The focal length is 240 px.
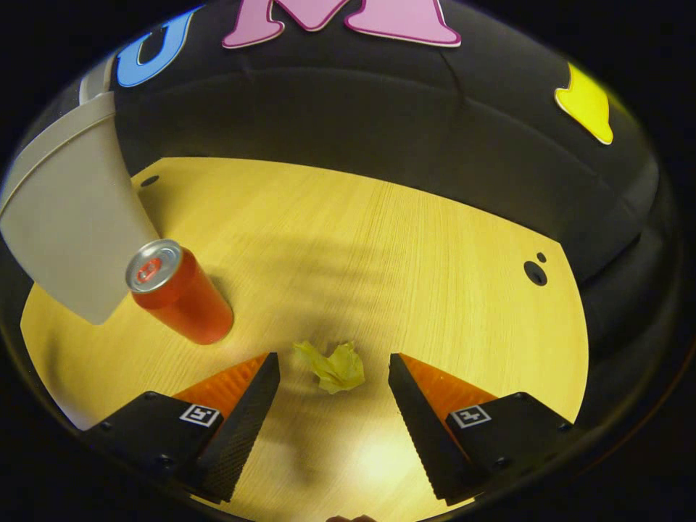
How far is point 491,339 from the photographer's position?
21.6 centimetres

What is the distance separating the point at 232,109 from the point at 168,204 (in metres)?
0.234

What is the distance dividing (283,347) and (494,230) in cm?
39.0

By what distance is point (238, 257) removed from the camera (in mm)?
256

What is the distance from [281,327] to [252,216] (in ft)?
0.631

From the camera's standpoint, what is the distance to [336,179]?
0.390 metres

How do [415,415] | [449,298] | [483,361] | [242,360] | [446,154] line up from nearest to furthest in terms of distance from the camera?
[415,415] < [242,360] < [483,361] < [449,298] < [446,154]

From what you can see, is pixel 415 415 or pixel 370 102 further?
pixel 370 102

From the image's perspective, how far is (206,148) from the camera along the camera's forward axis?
0.401 metres

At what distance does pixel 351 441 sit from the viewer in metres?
0.138

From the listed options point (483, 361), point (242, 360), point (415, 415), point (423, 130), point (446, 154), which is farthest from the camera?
point (446, 154)

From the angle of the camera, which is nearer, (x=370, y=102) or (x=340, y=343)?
(x=340, y=343)

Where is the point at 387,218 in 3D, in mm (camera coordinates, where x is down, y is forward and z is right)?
(-70, 330, 58)

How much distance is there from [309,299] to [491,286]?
0.238 metres

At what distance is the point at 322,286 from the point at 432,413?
18.7 centimetres

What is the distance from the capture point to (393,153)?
1.115 ft

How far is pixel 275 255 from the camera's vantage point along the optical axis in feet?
0.865

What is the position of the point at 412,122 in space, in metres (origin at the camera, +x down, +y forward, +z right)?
(-0.233, 0.274, 0.101)

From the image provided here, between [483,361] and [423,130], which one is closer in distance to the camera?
[483,361]

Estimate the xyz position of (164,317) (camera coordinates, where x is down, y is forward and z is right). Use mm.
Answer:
(46, 123, -131)

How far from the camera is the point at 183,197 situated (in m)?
0.332

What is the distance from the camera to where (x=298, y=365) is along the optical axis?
0.183 meters

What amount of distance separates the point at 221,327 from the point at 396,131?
37.2 cm
